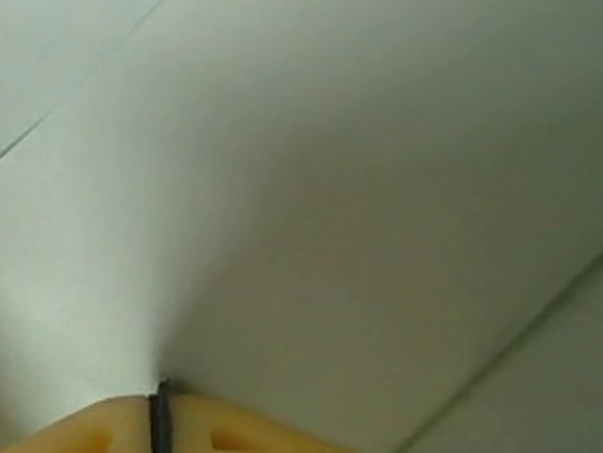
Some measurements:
distance camera to point x=92, y=259 (cm)	9.5
measured distance point x=92, y=259 to point x=7, y=35 (cm)	2.5
camera range to point x=346, y=374 (cm)	7.9
point x=286, y=181 depth from viewpoint (cm)	7.4
real distance point x=286, y=181 to point x=67, y=99 (cm)	2.7
point x=213, y=152 z distance from camera (cm)	7.8
line length point x=332, y=10 to point x=346, y=374 (cm)	3.1
